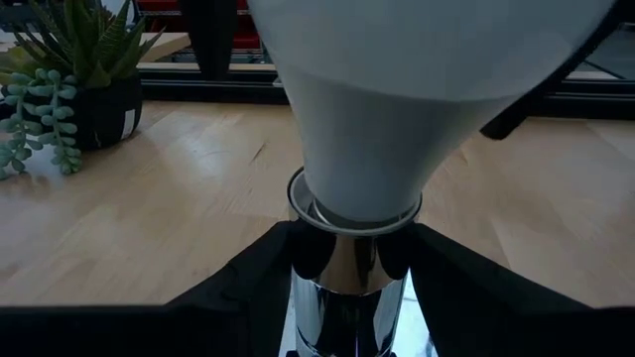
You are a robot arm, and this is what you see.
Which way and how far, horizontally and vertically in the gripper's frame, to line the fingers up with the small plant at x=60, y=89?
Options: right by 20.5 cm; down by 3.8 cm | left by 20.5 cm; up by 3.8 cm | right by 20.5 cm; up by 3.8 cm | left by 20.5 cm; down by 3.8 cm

left by 20.5 cm; up by 3.8 cm

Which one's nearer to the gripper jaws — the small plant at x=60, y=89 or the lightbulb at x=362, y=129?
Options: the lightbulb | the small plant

the lightbulb

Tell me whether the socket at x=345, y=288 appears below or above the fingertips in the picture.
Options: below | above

below

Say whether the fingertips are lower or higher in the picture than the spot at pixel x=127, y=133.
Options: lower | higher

lower

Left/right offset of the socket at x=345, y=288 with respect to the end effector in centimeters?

Left by 0.3 cm

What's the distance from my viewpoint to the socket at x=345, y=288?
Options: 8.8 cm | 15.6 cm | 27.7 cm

8.8 cm

